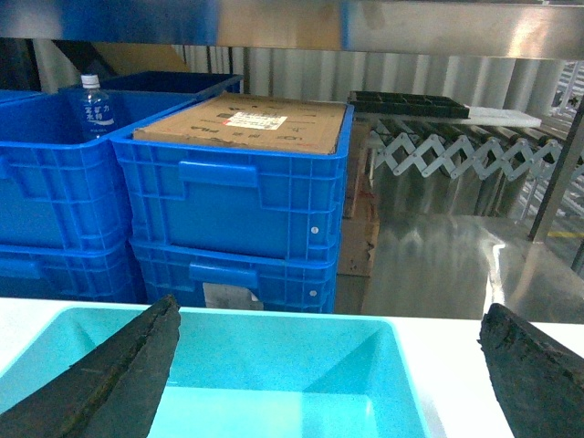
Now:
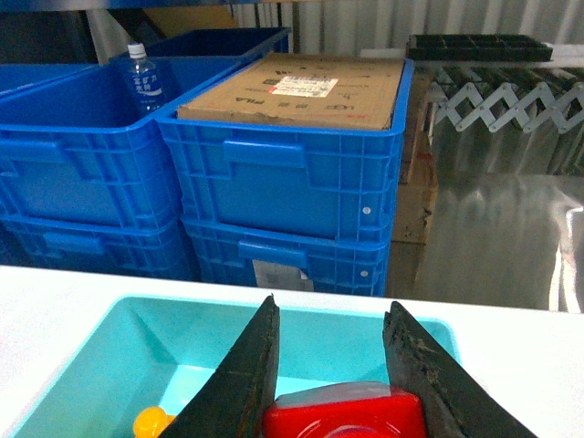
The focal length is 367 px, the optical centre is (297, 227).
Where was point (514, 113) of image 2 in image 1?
[441, 161]
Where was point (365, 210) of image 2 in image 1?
[313, 229]
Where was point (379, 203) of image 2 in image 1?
[326, 222]
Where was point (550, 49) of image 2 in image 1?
[467, 109]
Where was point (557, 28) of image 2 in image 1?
[472, 94]
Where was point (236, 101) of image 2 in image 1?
[192, 129]
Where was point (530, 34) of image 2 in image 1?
[451, 97]
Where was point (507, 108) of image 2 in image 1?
[436, 156]
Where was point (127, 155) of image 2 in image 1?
[78, 172]
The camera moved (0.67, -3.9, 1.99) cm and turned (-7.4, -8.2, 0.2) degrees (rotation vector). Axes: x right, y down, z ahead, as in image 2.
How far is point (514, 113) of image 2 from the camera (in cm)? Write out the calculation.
In image 1: (441, 161)
Lens distortion: small
Without the rotation = (441, 161) rotated by (7.4, 8.2, -0.2) degrees = (512, 103)
Parallax in y = 103 - 113 = -10 px
Pixels from centre = 103 - 227 = -124 px
Depth = (focal length * move down - pixels from centre * move ahead) / parallax = (367 * (-3.9) - (-124) * 1.99) / (-10) = (-1431.3 - (-246.76)) / (-10) = -1184.54 / (-10) = 118.5 cm
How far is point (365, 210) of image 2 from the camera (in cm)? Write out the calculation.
In image 1: (313, 229)
Lens distortion: small
Without the rotation = (313, 229) rotated by (7.4, 8.2, -0.2) degrees = (367, 181)
Parallax in y = 181 - 210 = -29 px
Pixels from centre = 181 - 227 = -46 px
Depth = (focal length * move down - pixels from centre * move ahead) / parallax = (367 * (-3.9) - (-46) * 1.99) / (-29) = (-1431.3 - (-91.54)) / (-29) = -1339.76 / (-29) = 46.2 cm
